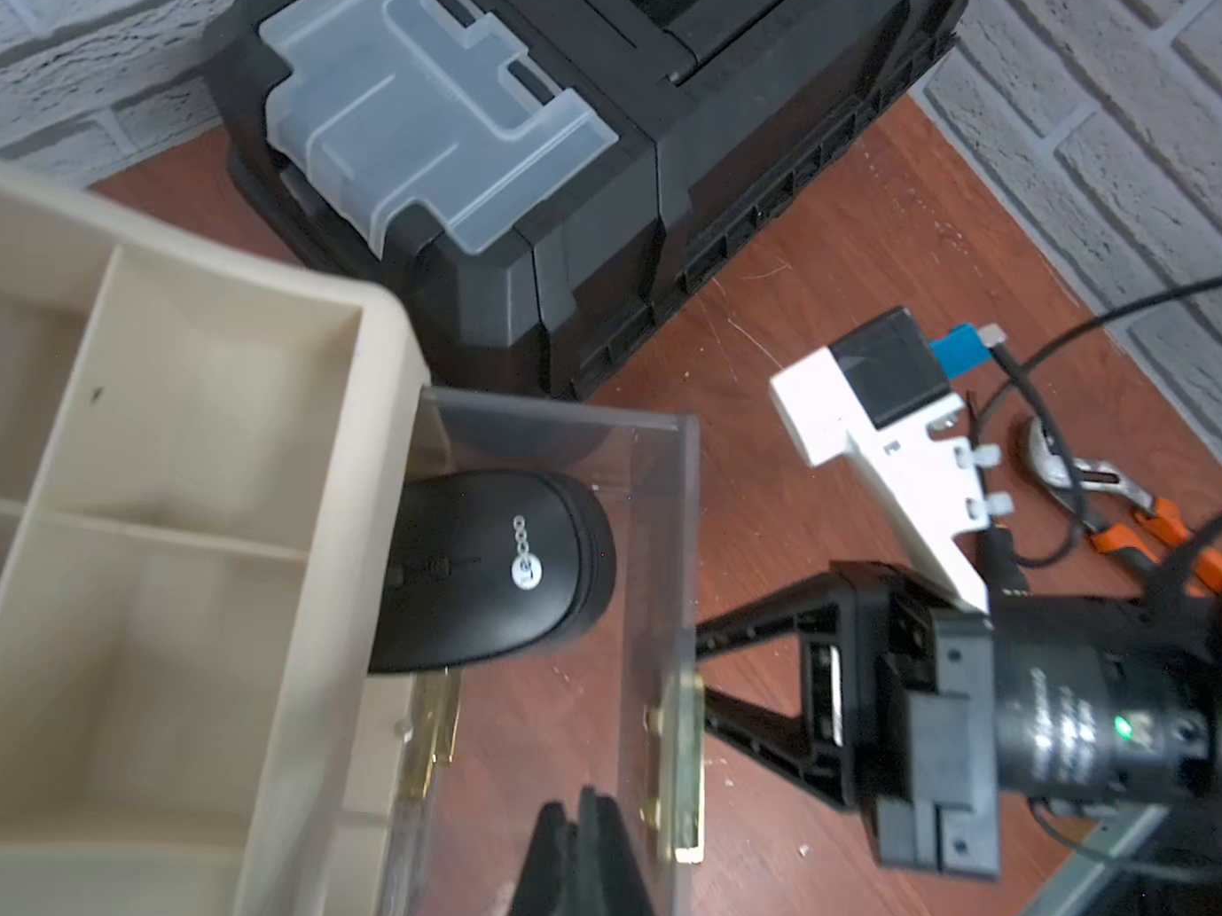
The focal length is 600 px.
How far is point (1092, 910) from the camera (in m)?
0.361
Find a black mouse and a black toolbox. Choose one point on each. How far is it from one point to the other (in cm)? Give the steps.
Black mouse: at (502, 558), depth ≈ 18.7 cm
Black toolbox: at (732, 48), depth ≈ 26.2 cm
Difference in the image plane ≈ 22.0 cm
Depth difference = 26.2 − 18.7 = 7.5 cm
Straight-line distance = √(difference in the image plane² + depth difference²) = √(22.0² + 7.5²) = 23.2 cm
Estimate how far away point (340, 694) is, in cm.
12.5
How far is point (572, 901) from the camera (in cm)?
7.2
